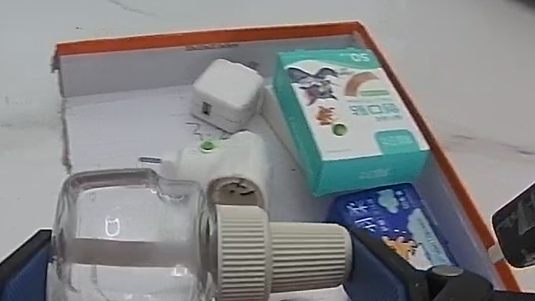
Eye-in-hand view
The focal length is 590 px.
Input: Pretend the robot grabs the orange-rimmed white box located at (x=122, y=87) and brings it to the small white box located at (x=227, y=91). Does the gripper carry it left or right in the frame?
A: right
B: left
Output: A
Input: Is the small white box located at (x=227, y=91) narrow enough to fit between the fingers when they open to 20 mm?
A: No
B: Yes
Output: A
